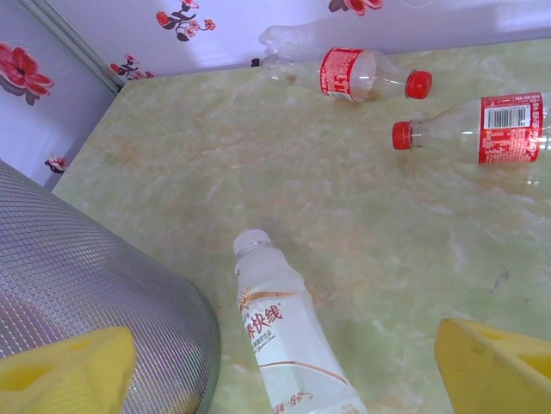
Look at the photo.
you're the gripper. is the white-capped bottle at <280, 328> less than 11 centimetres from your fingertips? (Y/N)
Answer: N
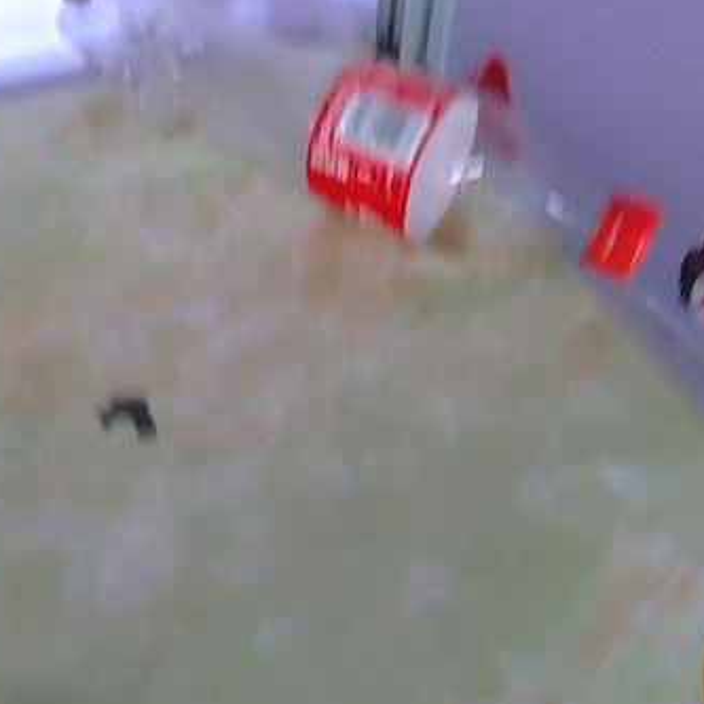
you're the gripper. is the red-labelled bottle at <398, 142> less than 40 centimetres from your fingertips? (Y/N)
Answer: Y
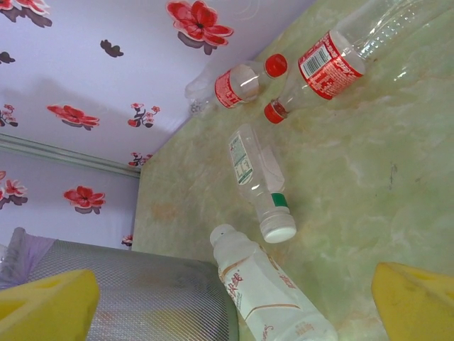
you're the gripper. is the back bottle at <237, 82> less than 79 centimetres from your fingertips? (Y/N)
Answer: Y
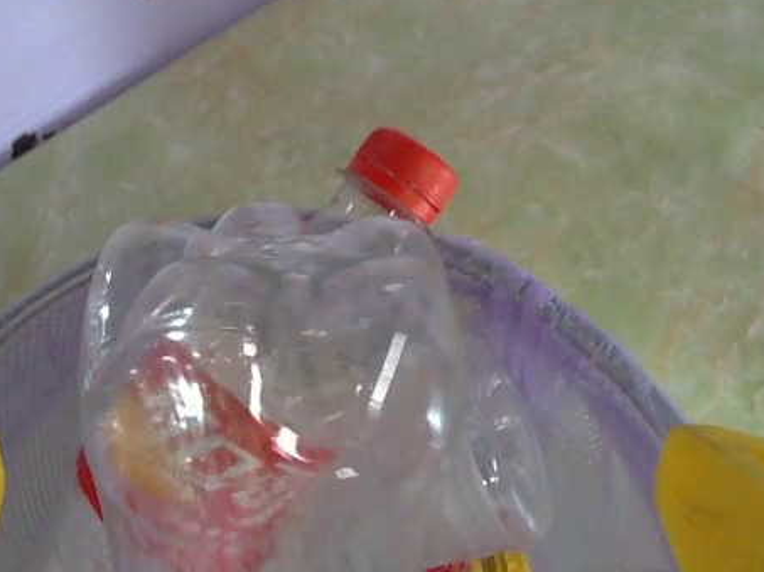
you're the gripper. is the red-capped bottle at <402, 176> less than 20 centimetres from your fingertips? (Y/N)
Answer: Y
